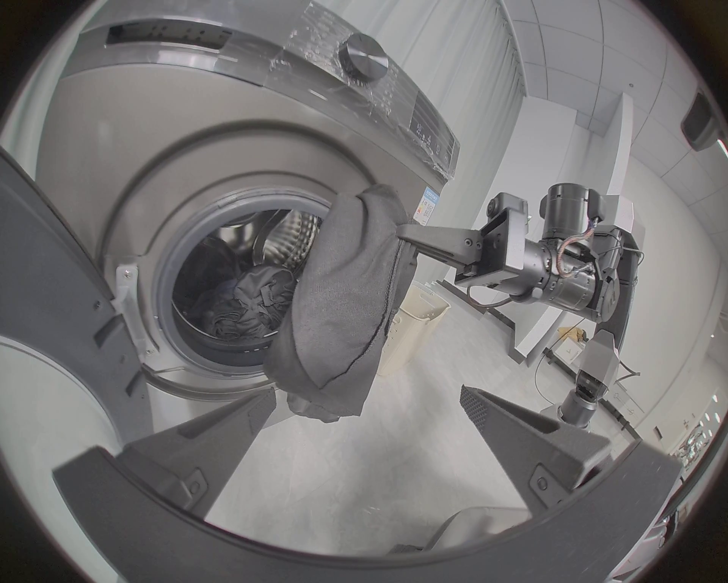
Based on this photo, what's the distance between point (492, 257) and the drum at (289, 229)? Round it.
52 cm
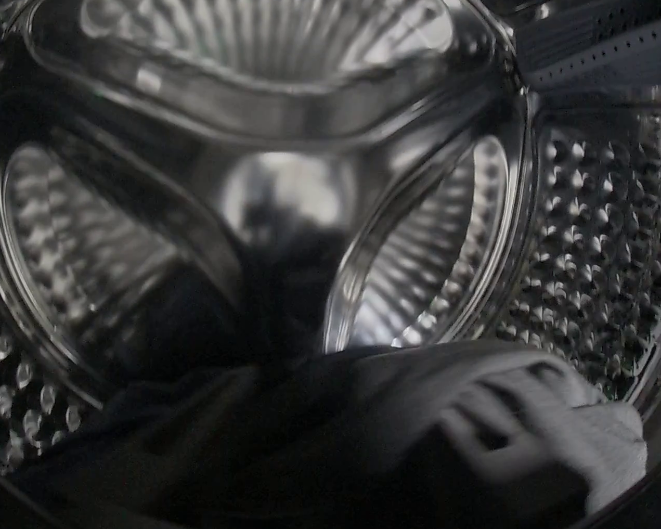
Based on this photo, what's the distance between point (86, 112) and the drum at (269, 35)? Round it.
13 cm
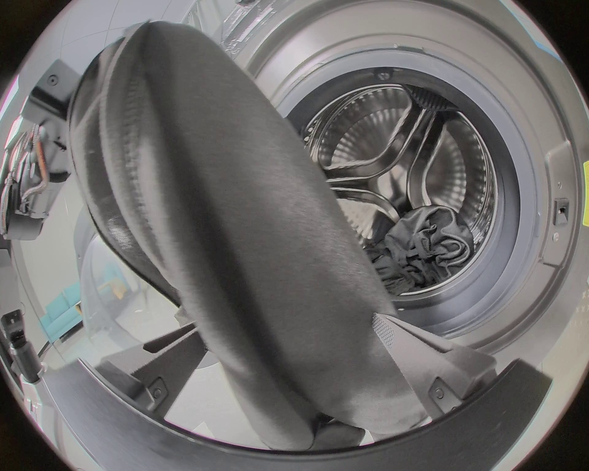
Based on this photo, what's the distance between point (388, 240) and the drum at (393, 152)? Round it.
21 cm
